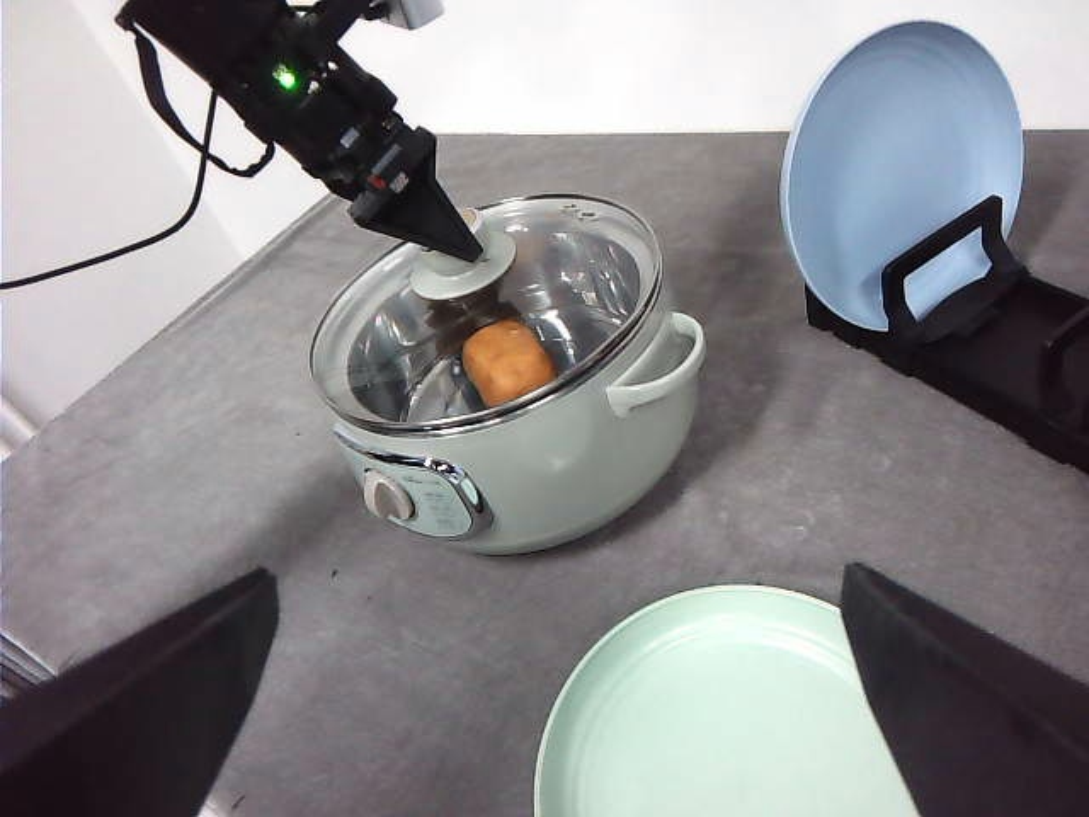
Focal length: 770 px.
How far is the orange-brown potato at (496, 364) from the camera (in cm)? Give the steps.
Real size ~ 5.4 cm
Edges: (470, 377), (537, 344)
Size in the image = sqrt((537 - 470)**2 + (377 - 344)**2) = 75 px
Depth = focal length * real size / size in the image = 770 * 5.4 / 75 = 55.4 cm
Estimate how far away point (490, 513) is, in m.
0.459
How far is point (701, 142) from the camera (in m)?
0.859
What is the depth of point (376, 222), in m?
0.437
